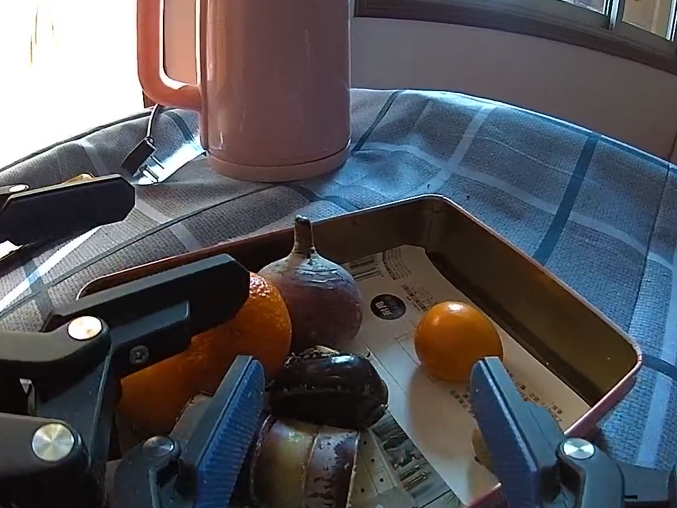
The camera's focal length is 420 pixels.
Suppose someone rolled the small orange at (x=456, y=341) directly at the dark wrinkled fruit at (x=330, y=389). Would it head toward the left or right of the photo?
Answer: left
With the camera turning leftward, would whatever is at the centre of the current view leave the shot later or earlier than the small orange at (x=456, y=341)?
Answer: later
